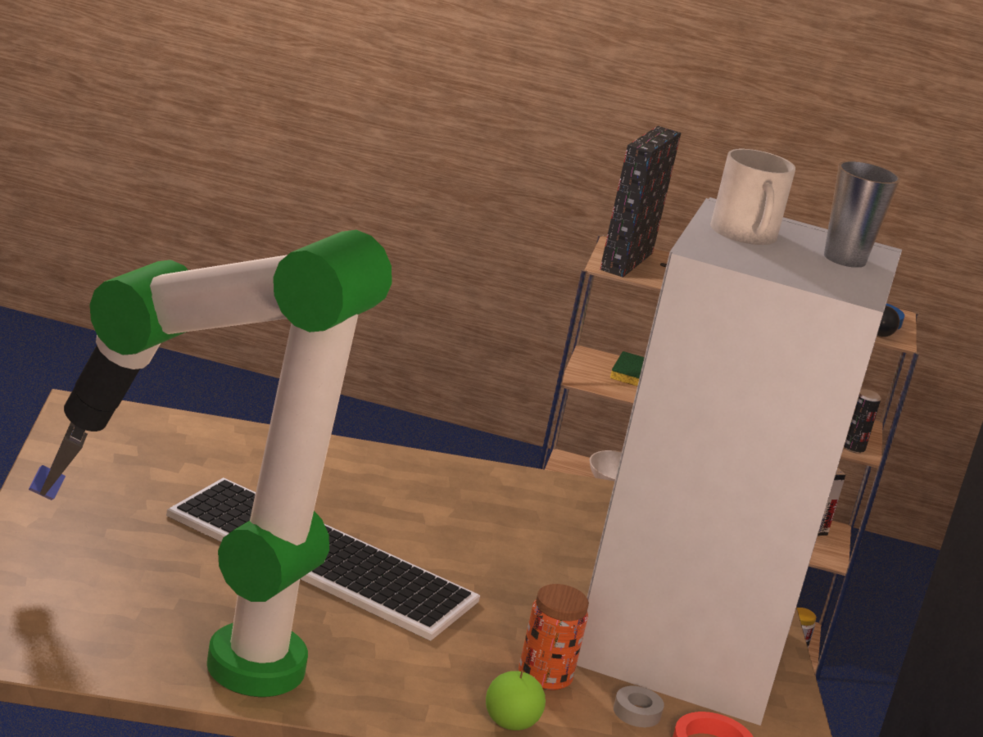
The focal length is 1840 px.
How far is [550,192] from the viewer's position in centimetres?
472.9

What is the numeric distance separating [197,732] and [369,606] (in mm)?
1311

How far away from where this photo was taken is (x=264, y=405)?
4.93 meters

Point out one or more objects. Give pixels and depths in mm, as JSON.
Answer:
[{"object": "mug", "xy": [752, 196], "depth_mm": 2235}]

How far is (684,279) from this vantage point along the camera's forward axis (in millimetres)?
2184

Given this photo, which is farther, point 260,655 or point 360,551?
point 360,551

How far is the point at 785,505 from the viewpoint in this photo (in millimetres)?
2250

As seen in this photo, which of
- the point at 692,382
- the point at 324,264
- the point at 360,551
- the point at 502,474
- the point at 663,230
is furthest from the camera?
the point at 663,230

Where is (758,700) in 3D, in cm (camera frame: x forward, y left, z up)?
(235.8, -34.2, -42.5)

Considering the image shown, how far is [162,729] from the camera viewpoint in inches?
141.88

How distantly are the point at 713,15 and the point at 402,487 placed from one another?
6.912ft

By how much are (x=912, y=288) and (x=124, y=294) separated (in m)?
2.88

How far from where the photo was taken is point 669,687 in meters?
2.39

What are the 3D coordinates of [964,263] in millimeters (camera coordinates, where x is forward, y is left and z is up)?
(4581, -1176, 262)

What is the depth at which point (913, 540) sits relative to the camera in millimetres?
4893

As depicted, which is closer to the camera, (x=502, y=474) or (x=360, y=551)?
(x=360, y=551)

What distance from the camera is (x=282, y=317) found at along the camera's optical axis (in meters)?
2.08

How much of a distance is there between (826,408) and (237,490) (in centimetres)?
89.1
